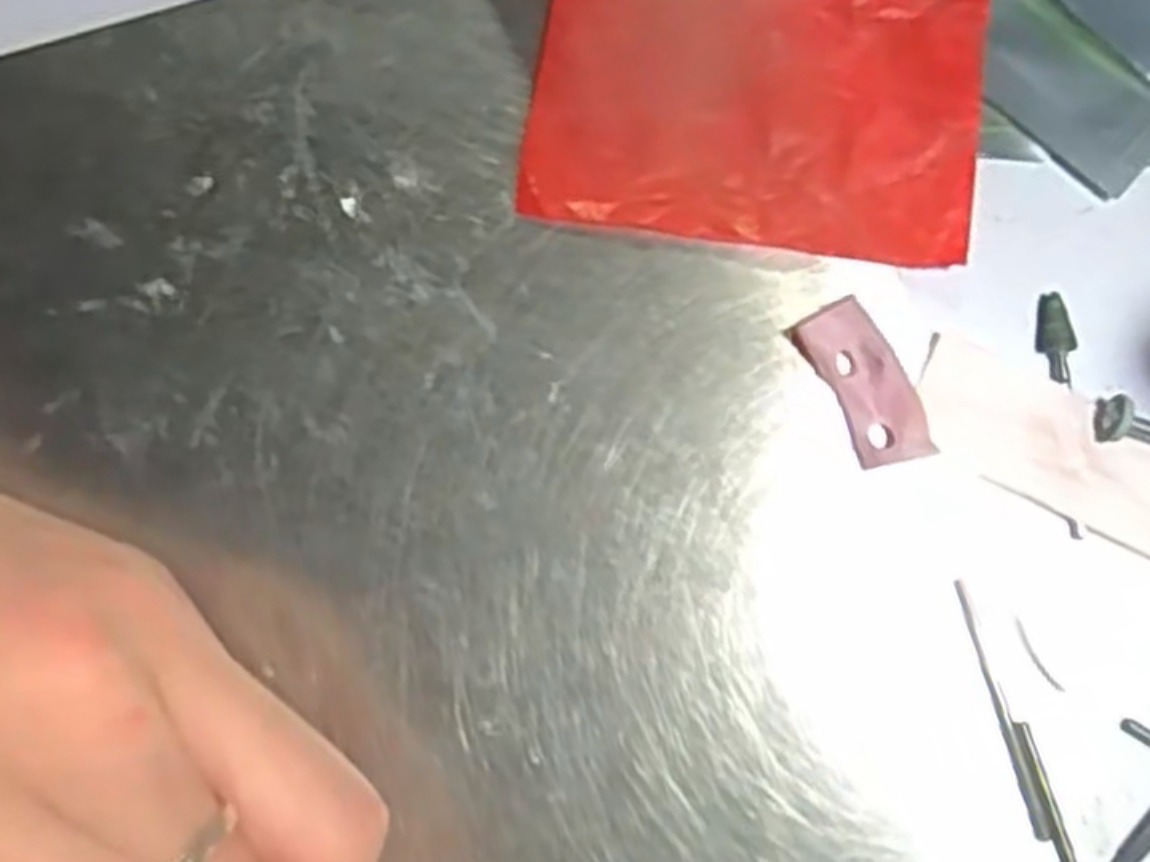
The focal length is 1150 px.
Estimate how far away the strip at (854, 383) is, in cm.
20.3
